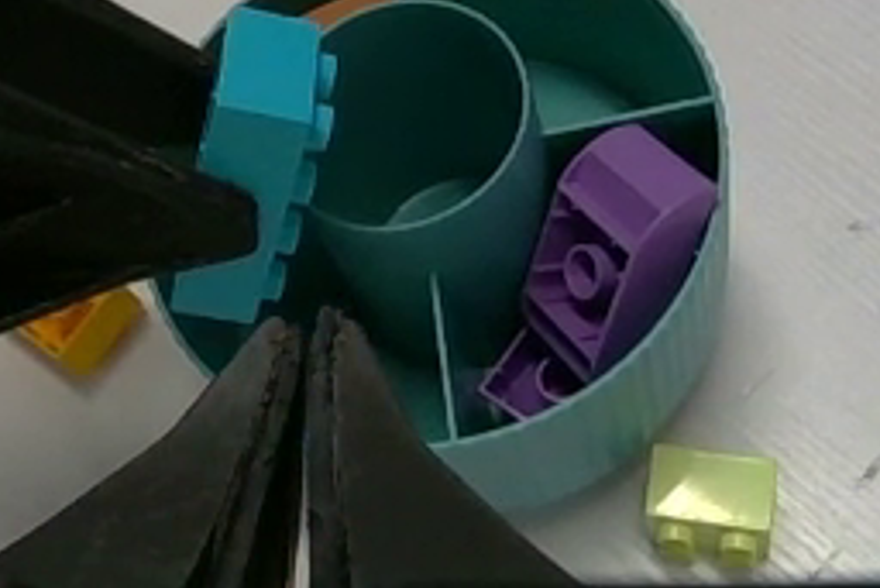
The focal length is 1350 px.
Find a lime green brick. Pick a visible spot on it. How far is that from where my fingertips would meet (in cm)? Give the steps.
Where the fingertips would meet: pixel (308, 352), depth ≈ 14.9 cm
Lime green brick: pixel (713, 503), depth ≈ 34.7 cm
Ahead = object depth − fingertip depth = 34.7 − 14.9 = 19.8 cm
Right of the fingertips ≈ 9.6 cm
Down from the fingertips ≈ 6.1 cm
Straight-line distance = √(ahead² + right² + down²) = √(19.8² + 9.6² + 6.1²) = 22.8 cm
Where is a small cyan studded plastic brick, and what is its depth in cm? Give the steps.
Pixel: (266, 146)
Edges: (225, 320), (291, 17)
Span in pixels = √((291 − 225)² + (320 − 17)²) = 310 px
Physical span ≈ 6.7 cm
Depth = focal length × physical span / span in pixels = 1350 × 6.7 / 310 = 29.2 cm
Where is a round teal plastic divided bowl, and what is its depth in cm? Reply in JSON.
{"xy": [634, 428], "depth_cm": 34.6}
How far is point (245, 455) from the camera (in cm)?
10.2
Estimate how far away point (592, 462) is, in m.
0.350
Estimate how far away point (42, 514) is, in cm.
42.2
